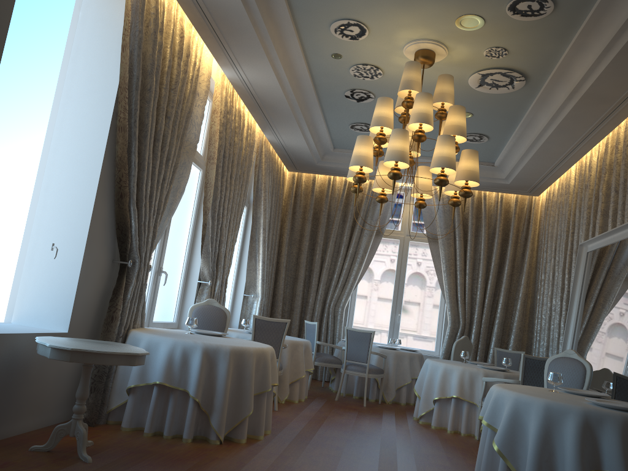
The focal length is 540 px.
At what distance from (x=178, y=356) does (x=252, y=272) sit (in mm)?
5041

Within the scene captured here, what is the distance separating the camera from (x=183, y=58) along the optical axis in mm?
5978

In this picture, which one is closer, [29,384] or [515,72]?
[29,384]

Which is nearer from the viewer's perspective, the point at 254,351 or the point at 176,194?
the point at 254,351

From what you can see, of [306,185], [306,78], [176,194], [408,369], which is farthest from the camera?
[306,185]

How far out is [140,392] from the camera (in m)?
4.78

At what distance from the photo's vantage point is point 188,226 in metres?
7.50

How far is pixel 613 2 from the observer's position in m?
4.78

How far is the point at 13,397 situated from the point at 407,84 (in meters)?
4.59

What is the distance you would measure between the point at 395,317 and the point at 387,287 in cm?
652

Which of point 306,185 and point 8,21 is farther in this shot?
point 306,185

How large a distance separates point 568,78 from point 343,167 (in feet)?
15.9

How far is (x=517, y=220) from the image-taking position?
34.3ft

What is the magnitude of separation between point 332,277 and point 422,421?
414 centimetres

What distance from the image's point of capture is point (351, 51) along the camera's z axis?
21.1 ft

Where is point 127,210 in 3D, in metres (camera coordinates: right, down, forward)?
(-1.72, -0.24, 5.03)

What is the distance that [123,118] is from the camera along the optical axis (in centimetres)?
488

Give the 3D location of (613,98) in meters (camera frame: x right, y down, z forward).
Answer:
(3.36, -1.54, 6.10)

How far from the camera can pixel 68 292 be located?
465 cm

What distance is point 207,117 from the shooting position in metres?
7.73

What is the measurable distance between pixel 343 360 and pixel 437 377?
2242 millimetres

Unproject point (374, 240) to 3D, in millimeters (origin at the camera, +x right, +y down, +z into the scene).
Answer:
(1216, 93, 10948)

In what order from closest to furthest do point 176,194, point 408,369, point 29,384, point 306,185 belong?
point 29,384 → point 176,194 → point 408,369 → point 306,185
